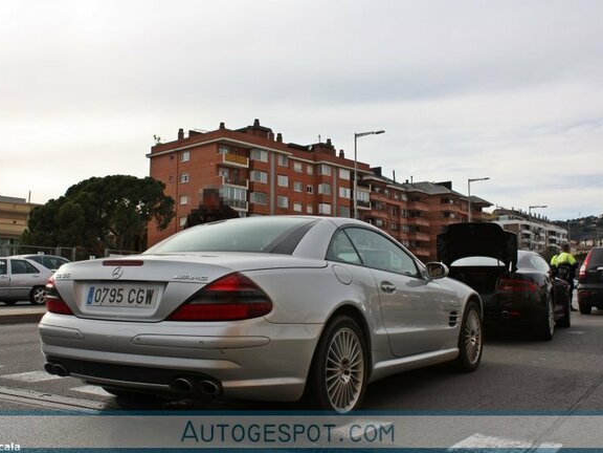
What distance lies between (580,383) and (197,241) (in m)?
3.65

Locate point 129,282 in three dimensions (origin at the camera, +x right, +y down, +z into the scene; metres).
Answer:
(-1.05, 0.34, 3.75)

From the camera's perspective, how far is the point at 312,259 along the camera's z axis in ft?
13.5

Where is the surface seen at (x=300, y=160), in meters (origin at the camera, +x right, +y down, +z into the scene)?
(-0.06, -8.14, 76.38)

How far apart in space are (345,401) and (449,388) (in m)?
1.56

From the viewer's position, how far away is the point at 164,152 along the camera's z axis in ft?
241

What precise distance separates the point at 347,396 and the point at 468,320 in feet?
7.91

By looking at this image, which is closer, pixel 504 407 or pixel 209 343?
pixel 209 343

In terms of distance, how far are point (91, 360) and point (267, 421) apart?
118cm

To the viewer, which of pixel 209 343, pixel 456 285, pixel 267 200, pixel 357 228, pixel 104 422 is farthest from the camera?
pixel 267 200

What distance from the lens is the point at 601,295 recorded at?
13.5m

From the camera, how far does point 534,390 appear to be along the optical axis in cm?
520

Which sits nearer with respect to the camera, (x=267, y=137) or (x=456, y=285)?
(x=456, y=285)

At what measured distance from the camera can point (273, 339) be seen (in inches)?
139

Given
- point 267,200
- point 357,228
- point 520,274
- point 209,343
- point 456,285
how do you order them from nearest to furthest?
1. point 209,343
2. point 357,228
3. point 456,285
4. point 520,274
5. point 267,200

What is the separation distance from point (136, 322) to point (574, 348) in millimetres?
6269

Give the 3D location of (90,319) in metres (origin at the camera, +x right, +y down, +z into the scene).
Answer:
(-1.30, 0.57, 3.80)

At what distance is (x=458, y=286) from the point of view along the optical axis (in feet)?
19.8

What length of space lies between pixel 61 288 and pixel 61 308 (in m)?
0.13

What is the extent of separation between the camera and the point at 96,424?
400 cm

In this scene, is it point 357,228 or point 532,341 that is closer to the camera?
point 357,228

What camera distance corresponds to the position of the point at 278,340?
3.55m

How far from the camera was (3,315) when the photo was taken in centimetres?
1167
